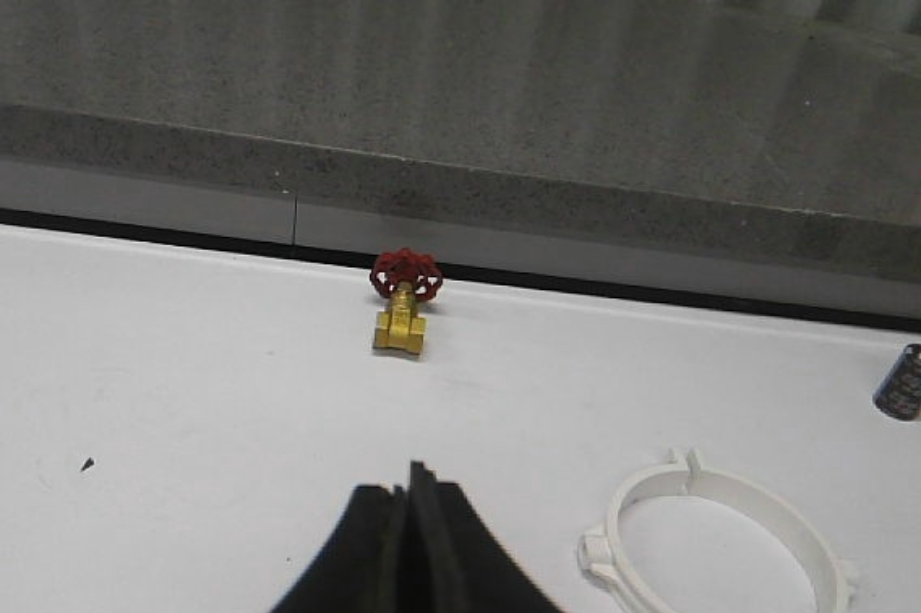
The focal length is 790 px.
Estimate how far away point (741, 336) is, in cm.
60.6
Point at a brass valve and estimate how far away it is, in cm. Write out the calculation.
Location: (399, 328)
Edge pixels: (379, 313), (425, 321)
Span in pixels = √((425 - 379)² + (321 - 313)²) = 47 px
Real span ≈ 3.2 cm
Depth = focal length · real span / span in pixels = 790 · 3.2 / 47 = 53.8 cm
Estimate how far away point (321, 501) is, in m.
0.430
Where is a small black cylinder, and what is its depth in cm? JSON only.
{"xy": [897, 396], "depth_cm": 53.9}
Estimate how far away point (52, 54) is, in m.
0.622
